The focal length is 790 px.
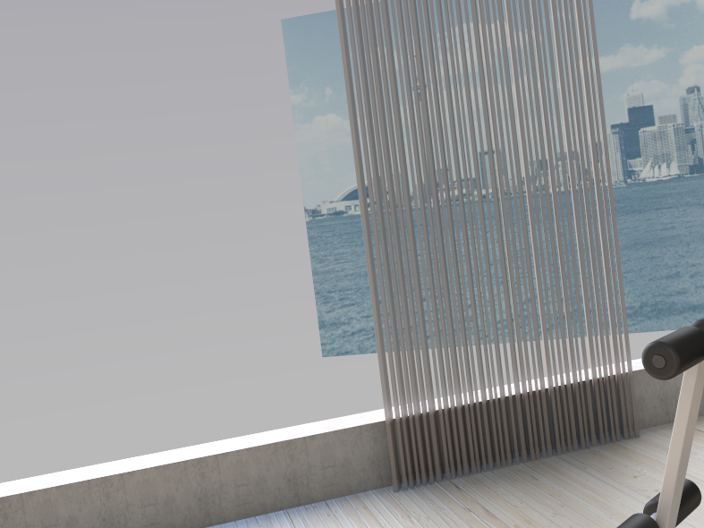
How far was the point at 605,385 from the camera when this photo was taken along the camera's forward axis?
131 inches

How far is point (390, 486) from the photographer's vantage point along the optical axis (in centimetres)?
315

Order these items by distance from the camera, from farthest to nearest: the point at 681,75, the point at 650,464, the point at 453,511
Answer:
the point at 681,75
the point at 650,464
the point at 453,511

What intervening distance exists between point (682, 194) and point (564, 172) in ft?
97.3

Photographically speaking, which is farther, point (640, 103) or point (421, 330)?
point (640, 103)

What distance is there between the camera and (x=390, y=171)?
306 centimetres

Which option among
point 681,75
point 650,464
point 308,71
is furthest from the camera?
point 308,71

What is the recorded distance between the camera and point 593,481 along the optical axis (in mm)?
2906

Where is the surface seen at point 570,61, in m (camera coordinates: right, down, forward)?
(0.91, -0.84, 3.24)

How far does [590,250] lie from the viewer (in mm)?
3288

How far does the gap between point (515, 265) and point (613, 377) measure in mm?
653

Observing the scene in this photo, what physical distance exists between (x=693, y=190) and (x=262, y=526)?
101 ft

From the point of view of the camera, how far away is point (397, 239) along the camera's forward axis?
3.06 m

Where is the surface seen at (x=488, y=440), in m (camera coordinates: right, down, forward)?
(0.55, 0.71, 3.17)

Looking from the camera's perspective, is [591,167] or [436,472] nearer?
[436,472]

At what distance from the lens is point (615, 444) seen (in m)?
3.29

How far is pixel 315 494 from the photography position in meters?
3.08

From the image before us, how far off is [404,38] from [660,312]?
30415 millimetres

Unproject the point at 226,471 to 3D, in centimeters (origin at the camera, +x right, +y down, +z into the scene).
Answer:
(-46, 77, 300)

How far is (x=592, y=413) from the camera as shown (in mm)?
3278

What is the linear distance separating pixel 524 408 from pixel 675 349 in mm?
1716

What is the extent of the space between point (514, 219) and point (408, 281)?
97.7 feet
